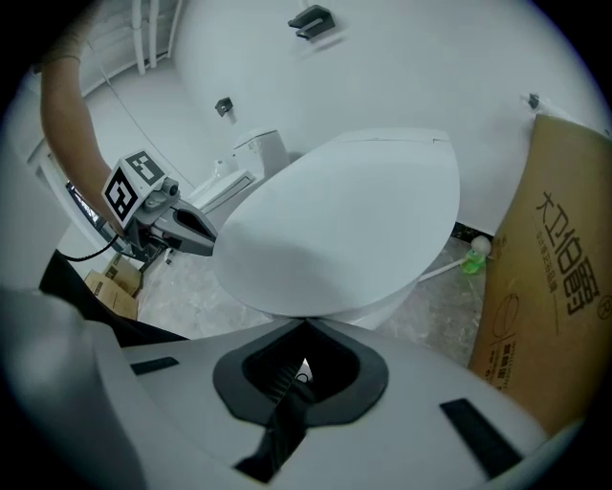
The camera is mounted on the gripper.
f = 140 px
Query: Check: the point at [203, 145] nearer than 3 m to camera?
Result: yes
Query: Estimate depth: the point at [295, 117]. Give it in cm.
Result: 71.9 cm
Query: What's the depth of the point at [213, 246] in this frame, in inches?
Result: 7.8 in
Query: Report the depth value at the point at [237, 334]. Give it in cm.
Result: 7.2 cm
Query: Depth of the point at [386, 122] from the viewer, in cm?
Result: 46.5 cm
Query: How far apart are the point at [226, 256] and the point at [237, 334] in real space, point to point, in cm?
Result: 11.8 cm
